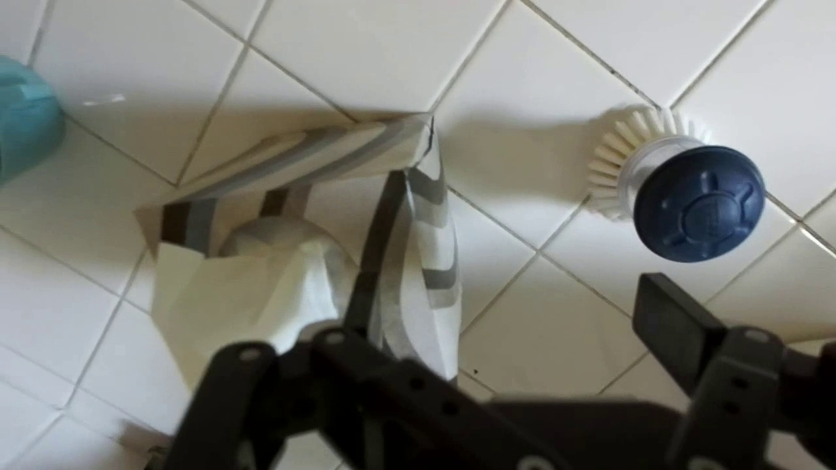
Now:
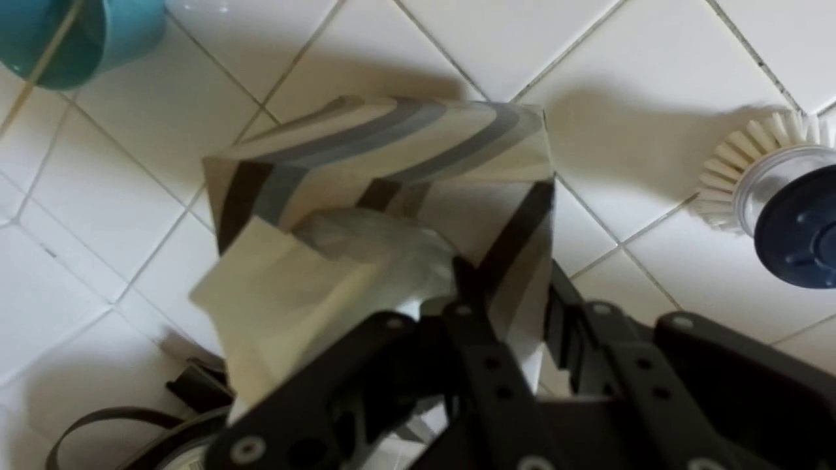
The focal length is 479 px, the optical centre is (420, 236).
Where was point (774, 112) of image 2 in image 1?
[634, 111]
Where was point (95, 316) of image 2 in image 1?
[45, 426]
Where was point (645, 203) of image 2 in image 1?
[549, 210]
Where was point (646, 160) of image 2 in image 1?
[540, 171]
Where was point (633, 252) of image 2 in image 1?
[550, 256]
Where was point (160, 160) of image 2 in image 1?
[84, 255]
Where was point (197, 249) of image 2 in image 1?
[138, 338]
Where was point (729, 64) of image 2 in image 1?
[587, 76]
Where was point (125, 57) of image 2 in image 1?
[27, 165]
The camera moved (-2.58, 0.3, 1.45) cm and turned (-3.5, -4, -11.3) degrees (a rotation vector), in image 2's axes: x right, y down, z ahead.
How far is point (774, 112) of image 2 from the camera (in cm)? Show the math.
In image 1: (634, 111)
Lens distortion: small
With the camera's turn undone = (634, 111) rotated by (3.5, 4, 11.3) degrees = (704, 125)
Parallax in x = 704 - 774 = -70 px
Pixels from centre = 704 - 420 = 284 px
Depth = (focal length × move right - pixels from centre × move ahead) / parallax = (479 × (-2.58) - 284 × 1.45) / (-70) = (-1235.82 - 411.8) / (-70) = -1647.62 / (-70) = 23.5 cm
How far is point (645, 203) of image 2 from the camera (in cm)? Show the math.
In image 1: (549, 210)
Lens distortion: small
With the camera's turn undone = (549, 210) rotated by (3.5, 4, 11.3) degrees = (592, 210)
Parallax in x = 592 - 645 = -53 px
Pixels from centre = 592 - 420 = 172 px
Depth = (focal length × move right - pixels from centre × move ahead) / parallax = (479 × (-2.58) - 172 × 1.45) / (-53) = (-1235.82 - 249.4) / (-53) = -1485.22 / (-53) = 28.0 cm
